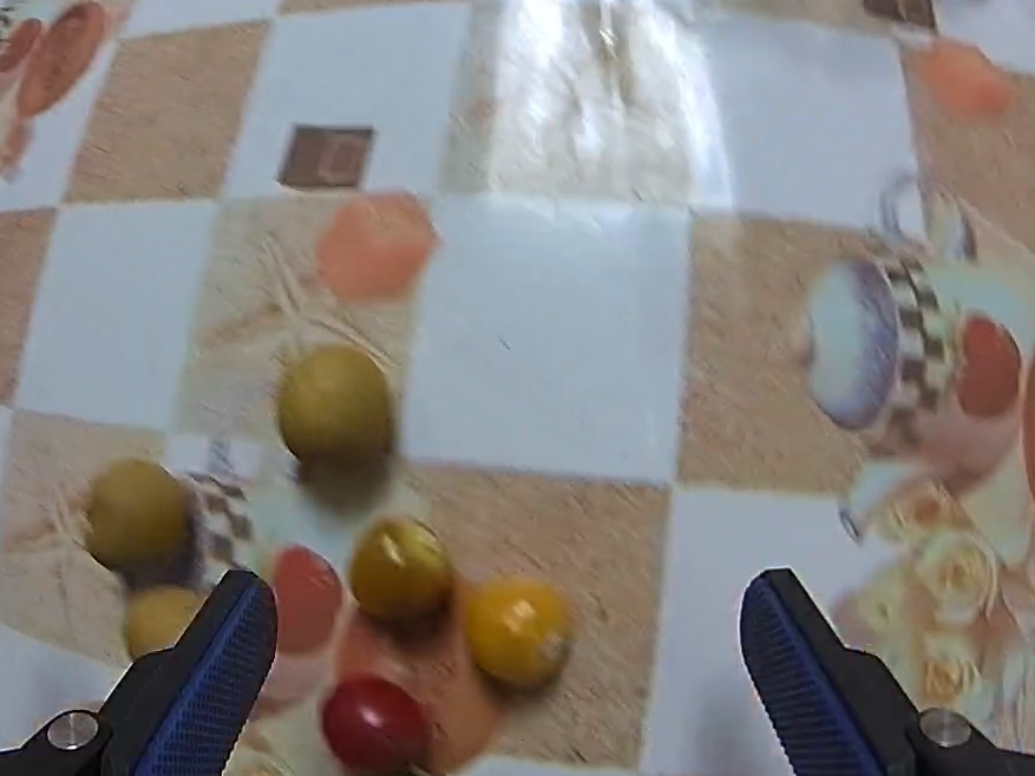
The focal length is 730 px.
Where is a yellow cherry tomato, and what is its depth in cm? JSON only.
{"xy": [513, 617], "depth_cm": 13.9}
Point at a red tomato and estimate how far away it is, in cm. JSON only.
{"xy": [377, 729], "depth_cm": 13.7}
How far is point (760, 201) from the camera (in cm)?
16.6
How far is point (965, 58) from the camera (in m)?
0.17
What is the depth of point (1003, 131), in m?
0.16
